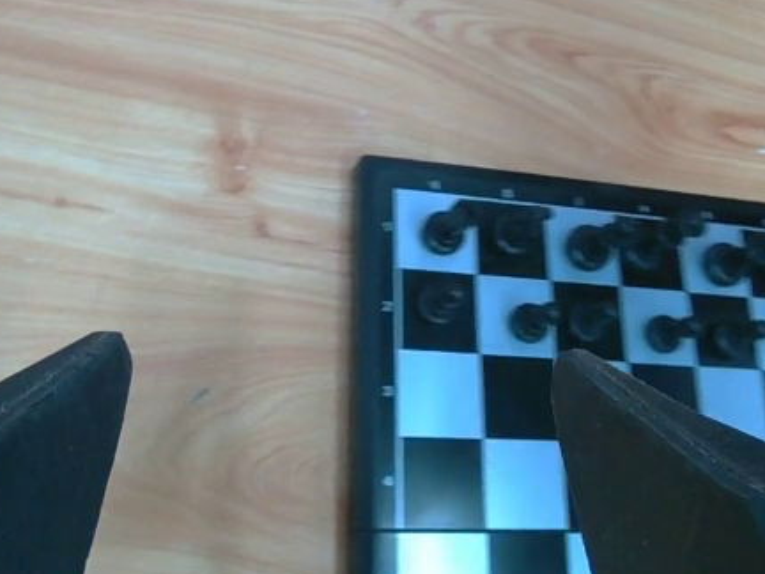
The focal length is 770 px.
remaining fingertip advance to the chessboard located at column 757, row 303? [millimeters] 118 mm
